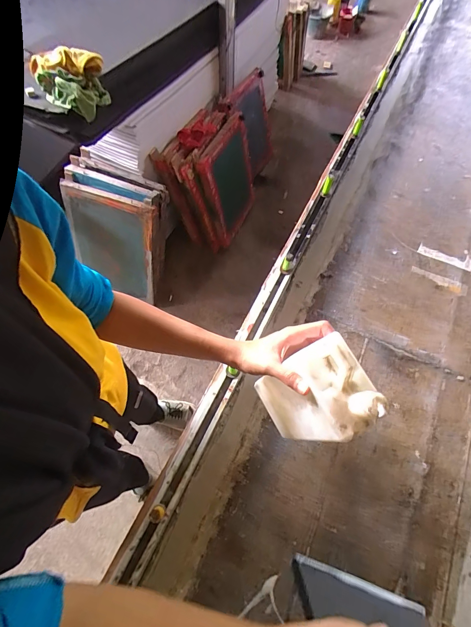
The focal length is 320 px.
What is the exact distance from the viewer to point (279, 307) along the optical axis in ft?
1.93

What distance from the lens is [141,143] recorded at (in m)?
1.21

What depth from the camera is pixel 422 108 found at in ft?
2.82

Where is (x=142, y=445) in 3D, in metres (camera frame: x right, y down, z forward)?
(-0.349, 0.497, 1.196)

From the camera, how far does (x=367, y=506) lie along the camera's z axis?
44.9cm

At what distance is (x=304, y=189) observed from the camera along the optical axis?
1.67 m

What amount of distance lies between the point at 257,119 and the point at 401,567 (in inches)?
70.27

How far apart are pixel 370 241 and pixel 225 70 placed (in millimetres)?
1203

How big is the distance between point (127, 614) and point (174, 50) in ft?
5.39

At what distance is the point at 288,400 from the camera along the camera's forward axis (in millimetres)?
383

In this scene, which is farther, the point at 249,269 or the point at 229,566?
the point at 249,269

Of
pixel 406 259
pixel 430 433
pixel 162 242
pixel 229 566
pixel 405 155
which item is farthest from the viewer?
pixel 162 242

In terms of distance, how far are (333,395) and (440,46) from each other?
1.31m

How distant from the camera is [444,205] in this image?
2.310 feet

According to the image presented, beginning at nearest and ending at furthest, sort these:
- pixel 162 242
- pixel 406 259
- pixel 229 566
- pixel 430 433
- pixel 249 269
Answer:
pixel 229 566
pixel 430 433
pixel 406 259
pixel 162 242
pixel 249 269

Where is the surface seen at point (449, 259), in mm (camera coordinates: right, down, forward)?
(432, -108, 643)

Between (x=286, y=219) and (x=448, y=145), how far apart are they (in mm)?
989

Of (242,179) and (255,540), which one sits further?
(242,179)

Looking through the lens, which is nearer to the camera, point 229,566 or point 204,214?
point 229,566

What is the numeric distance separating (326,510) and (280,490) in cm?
6.8

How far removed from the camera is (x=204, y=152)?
122.2 cm

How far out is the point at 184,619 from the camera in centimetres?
28.1

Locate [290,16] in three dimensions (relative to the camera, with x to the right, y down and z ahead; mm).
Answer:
(297, -1618, 1729)
